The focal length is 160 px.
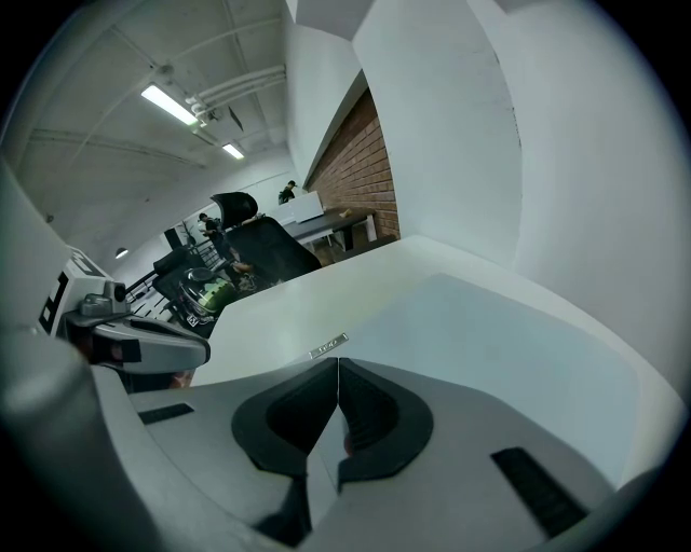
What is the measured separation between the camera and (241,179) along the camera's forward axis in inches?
147.44

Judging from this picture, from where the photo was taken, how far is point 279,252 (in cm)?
82.2

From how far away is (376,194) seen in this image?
3.285 ft

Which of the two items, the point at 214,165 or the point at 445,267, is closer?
the point at 445,267

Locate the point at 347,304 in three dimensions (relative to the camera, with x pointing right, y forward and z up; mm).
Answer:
(4, 280, -45)

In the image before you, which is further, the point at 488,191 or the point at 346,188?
the point at 346,188

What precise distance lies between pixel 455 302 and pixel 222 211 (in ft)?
2.77

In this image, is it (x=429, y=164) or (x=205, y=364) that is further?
(x=429, y=164)

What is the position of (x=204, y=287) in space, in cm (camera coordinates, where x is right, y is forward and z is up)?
(-99.2, 94.7, -5.9)

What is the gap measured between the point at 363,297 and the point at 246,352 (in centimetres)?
22.2

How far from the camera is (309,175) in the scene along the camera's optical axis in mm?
2611

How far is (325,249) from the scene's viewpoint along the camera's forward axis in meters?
3.22

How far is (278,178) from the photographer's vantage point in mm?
3926

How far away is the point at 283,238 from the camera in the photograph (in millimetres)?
926

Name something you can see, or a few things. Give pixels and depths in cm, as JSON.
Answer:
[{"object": "tag", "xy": [327, 346], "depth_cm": 21.3}]

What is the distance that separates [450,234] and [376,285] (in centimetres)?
23.5

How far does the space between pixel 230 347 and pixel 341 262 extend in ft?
1.05

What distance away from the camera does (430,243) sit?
398 mm
